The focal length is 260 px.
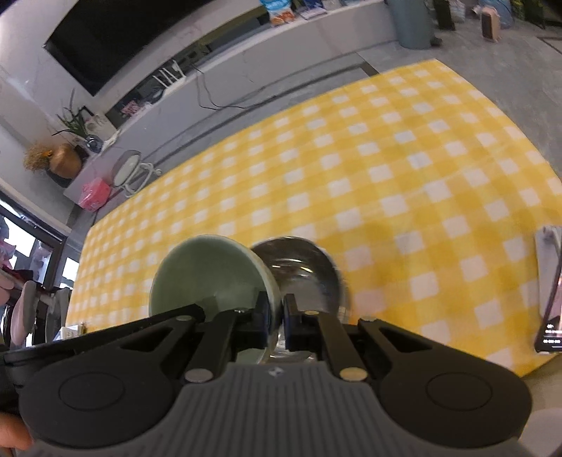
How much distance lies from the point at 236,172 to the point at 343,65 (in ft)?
3.930

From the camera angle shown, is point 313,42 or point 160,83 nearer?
point 313,42

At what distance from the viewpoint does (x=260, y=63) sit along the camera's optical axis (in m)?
1.309

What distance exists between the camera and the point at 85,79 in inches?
48.96

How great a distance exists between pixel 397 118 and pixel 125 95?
2.004 metres

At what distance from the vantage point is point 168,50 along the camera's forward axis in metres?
1.329

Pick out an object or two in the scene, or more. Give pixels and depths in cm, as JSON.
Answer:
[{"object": "green bowl", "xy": [207, 273], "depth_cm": 15.8}]

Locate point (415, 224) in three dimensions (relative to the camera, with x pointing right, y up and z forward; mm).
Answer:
(162, 15, 283)

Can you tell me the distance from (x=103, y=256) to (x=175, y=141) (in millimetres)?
1296

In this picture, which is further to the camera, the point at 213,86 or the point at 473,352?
the point at 213,86

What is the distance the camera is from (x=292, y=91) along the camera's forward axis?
1284 millimetres

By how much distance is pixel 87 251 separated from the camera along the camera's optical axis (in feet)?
2.218

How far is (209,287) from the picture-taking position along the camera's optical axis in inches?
6.31

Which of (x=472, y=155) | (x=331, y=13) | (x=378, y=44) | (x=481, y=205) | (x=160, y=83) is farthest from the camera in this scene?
(x=160, y=83)

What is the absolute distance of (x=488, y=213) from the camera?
0.786 feet

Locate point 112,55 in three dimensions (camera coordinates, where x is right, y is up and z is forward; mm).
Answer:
(-1097, 1204, 1170)

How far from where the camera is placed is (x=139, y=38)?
1127 millimetres

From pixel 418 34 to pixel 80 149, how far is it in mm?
2746
